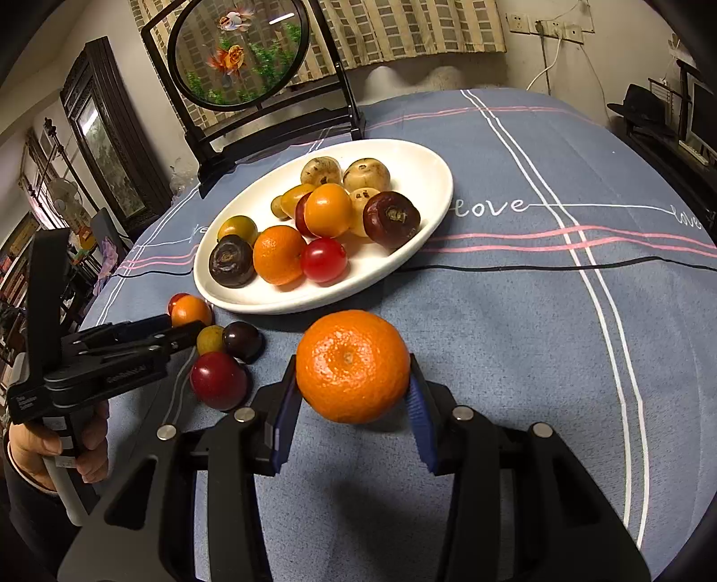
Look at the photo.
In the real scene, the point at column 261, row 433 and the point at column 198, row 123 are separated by 58 in, point to point.
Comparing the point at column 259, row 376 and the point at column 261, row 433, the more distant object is the point at column 259, row 376.
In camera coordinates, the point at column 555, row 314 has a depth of 5 in.
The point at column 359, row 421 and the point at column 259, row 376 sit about 4 in from each other.
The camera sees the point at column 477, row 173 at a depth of 9 in.
